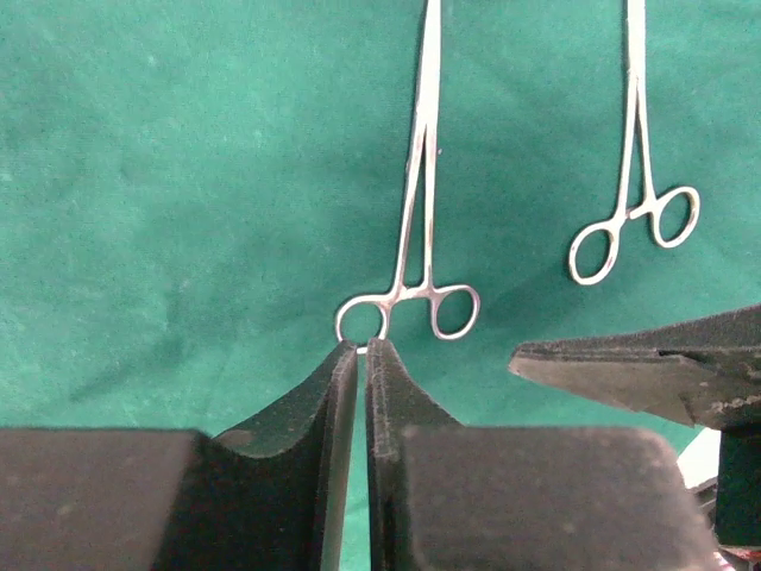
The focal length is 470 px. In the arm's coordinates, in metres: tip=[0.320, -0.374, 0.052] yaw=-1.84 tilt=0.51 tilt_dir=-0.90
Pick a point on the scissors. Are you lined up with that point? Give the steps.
Scissors: pixel (651, 205)
Spot straight below the gripper: (340, 307)
Offset right in the image ≈ 0.134 m
Offset up in the image ≈ 0.028 m
Image right, in the arm's axes = (cos(yaw), sin(yaw)) = (cos(-1.84), sin(-1.84)) = (-0.266, -0.964)
Image up, in the arm's axes = (-sin(yaw), cos(yaw)) = (0.964, -0.266)
Move = offset right × image right + offset up × image up = 0.134 × (-0.266, -0.964) + 0.028 × (0.964, -0.266) = (-0.009, -0.137) m
Target = tip + move = (0.320, -0.374) + (-0.009, -0.137) = (0.311, -0.511) m
Length of the move = √((-0.009)² + (-0.137)²) = 0.137 m
Lined up (within 0.02 m)? 0.137 ≥ 0.02, so no
